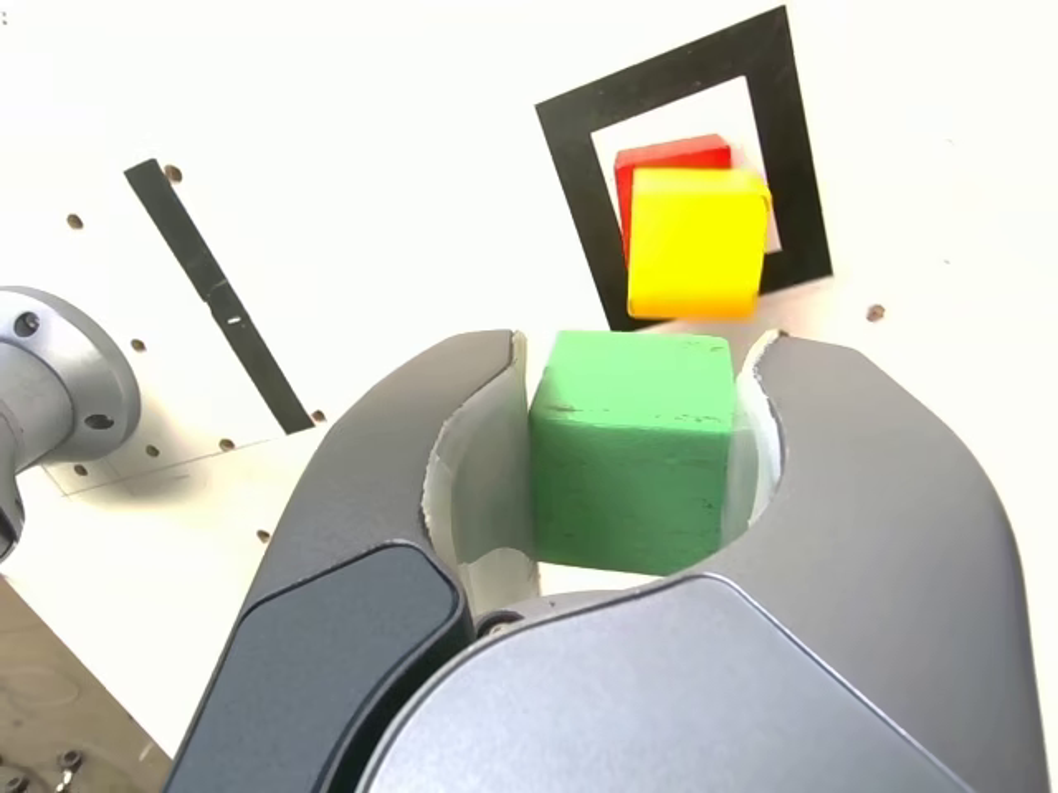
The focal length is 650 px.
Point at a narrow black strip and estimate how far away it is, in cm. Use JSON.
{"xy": [156, 194], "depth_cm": 30.2}
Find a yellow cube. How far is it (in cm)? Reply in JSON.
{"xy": [700, 222], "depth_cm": 19.1}
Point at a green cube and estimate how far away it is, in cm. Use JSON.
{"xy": [655, 425], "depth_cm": 10.6}
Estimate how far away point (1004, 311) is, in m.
0.269
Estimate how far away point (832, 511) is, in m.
0.068
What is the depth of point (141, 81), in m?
0.278
